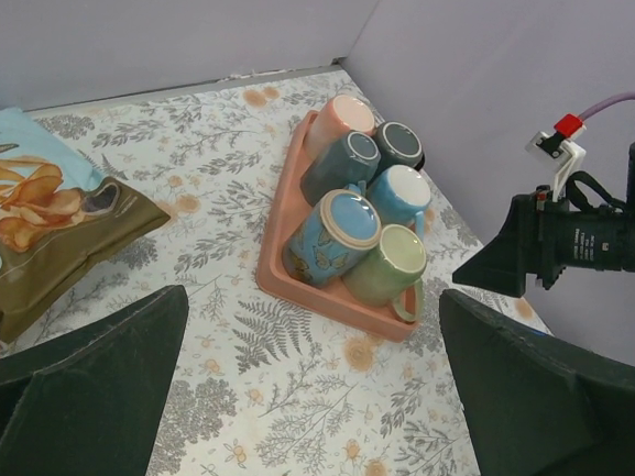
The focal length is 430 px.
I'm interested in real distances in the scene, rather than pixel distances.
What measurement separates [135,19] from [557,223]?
1.763 feet

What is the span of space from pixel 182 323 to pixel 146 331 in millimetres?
32

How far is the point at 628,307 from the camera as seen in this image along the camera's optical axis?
70.6cm

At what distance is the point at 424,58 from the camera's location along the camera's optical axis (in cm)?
80.5

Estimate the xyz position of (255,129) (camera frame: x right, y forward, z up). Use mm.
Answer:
(-99, 695, 174)

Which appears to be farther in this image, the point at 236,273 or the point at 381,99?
the point at 381,99

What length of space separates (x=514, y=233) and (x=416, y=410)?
286 millimetres

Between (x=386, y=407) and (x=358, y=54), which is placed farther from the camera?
(x=358, y=54)

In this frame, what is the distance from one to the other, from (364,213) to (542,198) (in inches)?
7.57

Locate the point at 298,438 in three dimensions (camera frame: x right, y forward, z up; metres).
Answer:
(-0.021, 0.479, -0.225)

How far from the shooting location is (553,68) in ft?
2.188

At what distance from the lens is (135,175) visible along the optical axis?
1.834 feet

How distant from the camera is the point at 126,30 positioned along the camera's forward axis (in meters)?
0.544

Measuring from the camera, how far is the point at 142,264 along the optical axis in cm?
50.3

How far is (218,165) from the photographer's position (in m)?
0.626

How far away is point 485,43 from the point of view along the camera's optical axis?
0.722 meters
